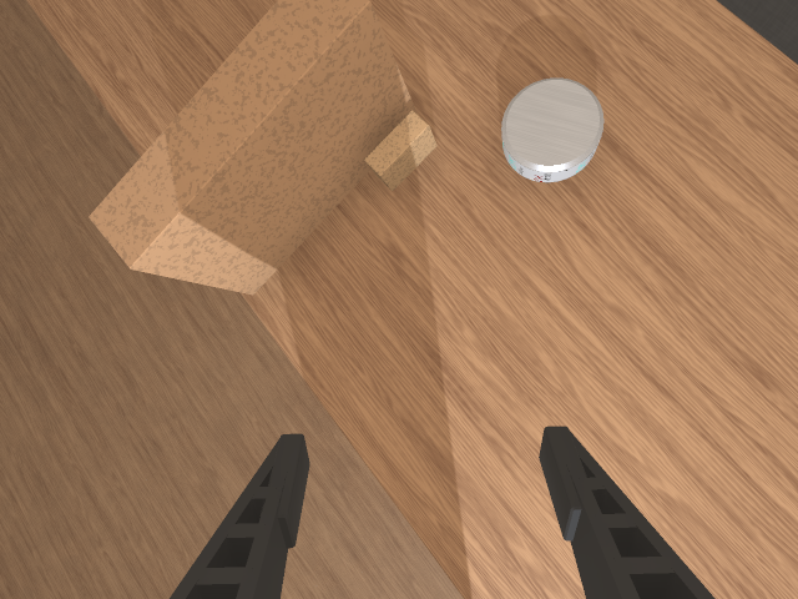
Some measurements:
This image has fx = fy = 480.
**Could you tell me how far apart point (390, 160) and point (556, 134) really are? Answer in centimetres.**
14.5

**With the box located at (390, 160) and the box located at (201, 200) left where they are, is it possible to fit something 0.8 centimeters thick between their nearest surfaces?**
yes

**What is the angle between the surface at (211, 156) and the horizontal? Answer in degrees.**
0

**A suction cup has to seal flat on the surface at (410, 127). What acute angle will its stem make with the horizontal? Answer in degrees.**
90

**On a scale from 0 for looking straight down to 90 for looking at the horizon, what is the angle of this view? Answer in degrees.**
15

